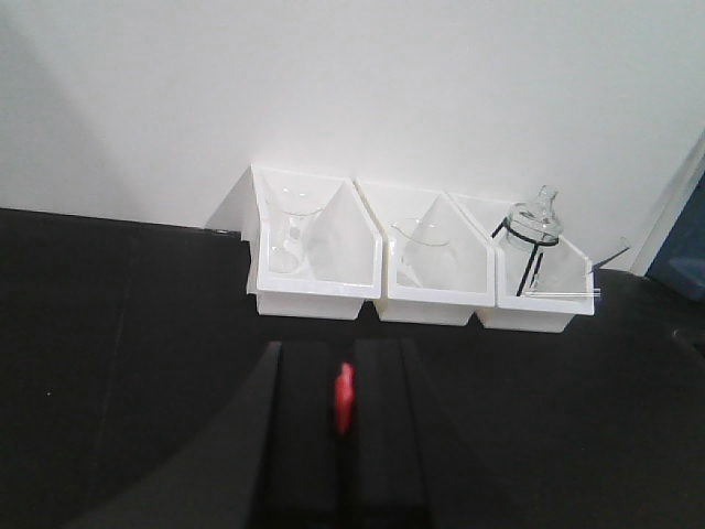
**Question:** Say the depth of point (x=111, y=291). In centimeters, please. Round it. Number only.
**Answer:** 64

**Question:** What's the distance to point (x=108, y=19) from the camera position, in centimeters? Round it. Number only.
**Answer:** 65

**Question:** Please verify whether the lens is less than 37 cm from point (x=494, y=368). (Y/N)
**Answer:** N

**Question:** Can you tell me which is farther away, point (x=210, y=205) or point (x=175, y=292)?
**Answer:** point (x=210, y=205)

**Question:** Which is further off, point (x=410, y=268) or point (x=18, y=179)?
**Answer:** point (x=410, y=268)

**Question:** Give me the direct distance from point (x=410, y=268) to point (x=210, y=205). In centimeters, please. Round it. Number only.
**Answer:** 32

